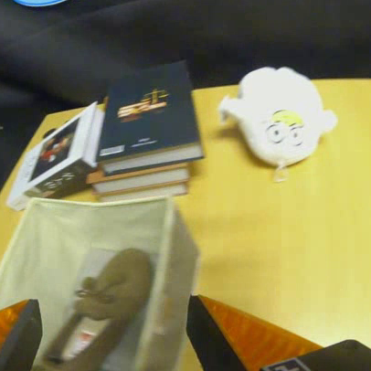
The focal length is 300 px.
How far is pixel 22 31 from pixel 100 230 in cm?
70.6

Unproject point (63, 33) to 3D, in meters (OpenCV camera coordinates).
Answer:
(-0.305, -0.482, 0.669)

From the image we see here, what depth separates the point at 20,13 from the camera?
597 mm

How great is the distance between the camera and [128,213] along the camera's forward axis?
1.101 feet

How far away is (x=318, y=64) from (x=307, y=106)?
0.376 m

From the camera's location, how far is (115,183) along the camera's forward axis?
487 mm

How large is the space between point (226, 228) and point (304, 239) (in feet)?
0.406

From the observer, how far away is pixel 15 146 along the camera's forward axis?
3.188 feet

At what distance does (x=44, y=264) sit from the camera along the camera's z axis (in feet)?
1.166

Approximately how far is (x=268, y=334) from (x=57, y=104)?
0.947 metres

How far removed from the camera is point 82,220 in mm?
375

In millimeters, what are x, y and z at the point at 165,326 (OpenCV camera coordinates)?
(-12, 155, 260)

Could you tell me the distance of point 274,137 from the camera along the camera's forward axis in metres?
0.458

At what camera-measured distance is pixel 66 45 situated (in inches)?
27.49

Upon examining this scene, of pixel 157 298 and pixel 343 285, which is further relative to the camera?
pixel 343 285

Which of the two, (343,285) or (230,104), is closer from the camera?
(343,285)

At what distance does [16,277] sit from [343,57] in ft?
3.012

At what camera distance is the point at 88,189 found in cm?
57.9

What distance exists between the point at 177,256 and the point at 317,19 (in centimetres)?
73.1

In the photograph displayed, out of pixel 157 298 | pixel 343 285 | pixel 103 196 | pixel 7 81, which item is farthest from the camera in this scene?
pixel 7 81

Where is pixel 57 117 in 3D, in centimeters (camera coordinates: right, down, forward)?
(-38.9, -24.8, 85.2)

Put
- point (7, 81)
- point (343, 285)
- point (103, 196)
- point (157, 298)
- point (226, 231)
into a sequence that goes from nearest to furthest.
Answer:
point (157, 298), point (343, 285), point (226, 231), point (103, 196), point (7, 81)

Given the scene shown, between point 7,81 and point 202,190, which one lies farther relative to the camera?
point 7,81
